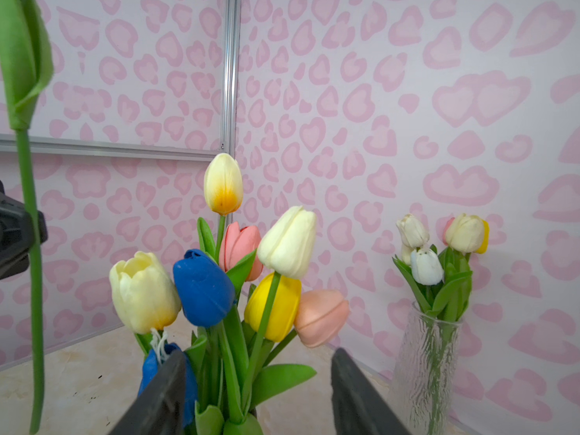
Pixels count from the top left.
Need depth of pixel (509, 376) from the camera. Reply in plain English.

It's roughly 462 millimeters from the lens.

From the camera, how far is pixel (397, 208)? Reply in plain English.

Estimated at 542 millimeters.

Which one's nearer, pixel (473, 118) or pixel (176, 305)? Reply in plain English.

Pixel (176, 305), I think.

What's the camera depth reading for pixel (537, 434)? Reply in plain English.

The depth is 447 millimeters.

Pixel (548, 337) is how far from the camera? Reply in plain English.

The camera is 431 millimeters from pixel (548, 337).

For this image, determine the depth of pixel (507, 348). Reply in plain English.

The depth is 461 millimeters.

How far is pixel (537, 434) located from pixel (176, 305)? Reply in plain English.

586 millimeters or so.

